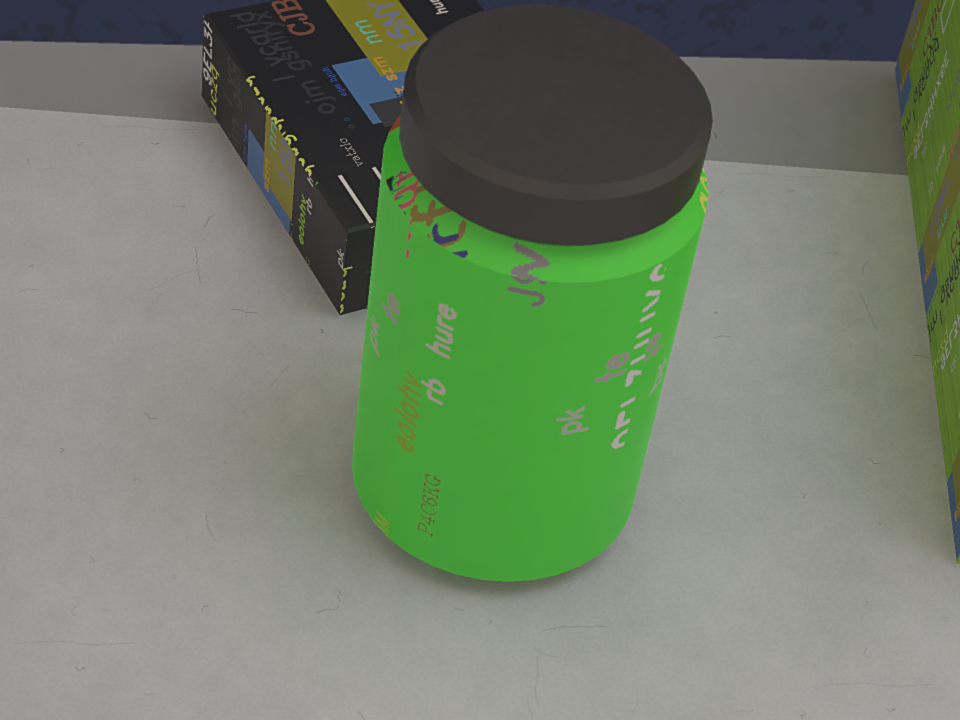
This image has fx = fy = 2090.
Q: The spot at pixel (715, 103) is how far from the spot at pixel (27, 40)? Answer in cm.
A: 38.4 centimeters.
Q: The spot at pixel (923, 446) and the jar seen at (526, 287): distance? Answer in cm.
A: 15.3 centimeters.
Q: So is the spot at pixel (271, 631) further from the camera than 80 centimeters, would you say? (Y/N)
A: N.
Q: Does the jar seen at (526, 287) fall at a range of less than 30 centimeters from the camera? (Y/N)
A: N.
Q: What's the z-distance of the spot at pixel (70, 408) from the camera? Answer in cm.
A: 48.0 centimeters.
Q: distance camera the spot at pixel (239, 31)
Answer in cm.
A: 54.2 centimeters.
